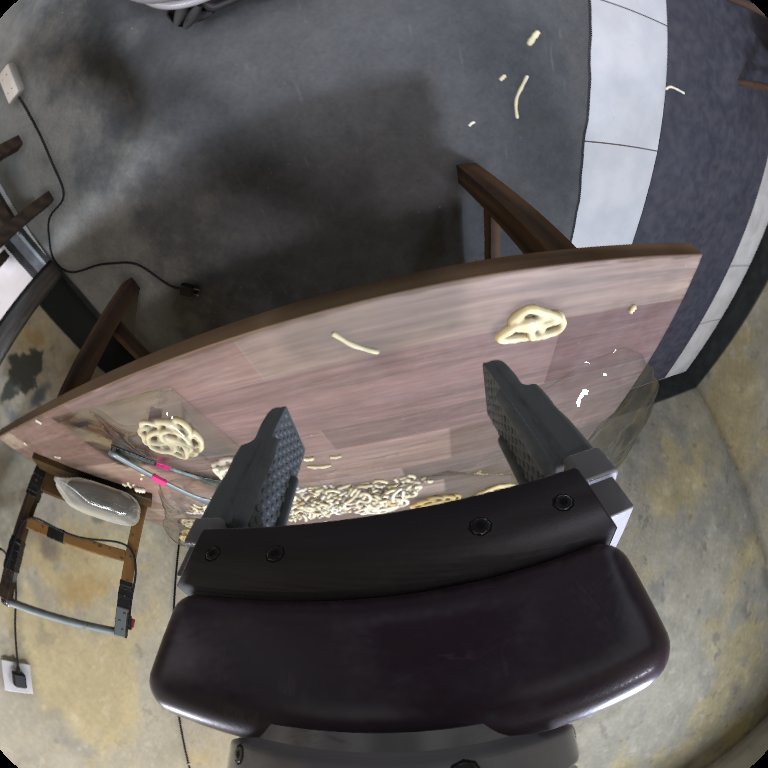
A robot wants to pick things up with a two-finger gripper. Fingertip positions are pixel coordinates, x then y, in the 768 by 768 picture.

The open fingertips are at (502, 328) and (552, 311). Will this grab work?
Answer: No

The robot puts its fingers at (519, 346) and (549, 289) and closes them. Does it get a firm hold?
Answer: Yes

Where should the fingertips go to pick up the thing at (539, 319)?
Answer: [[520, 344], [544, 290]]

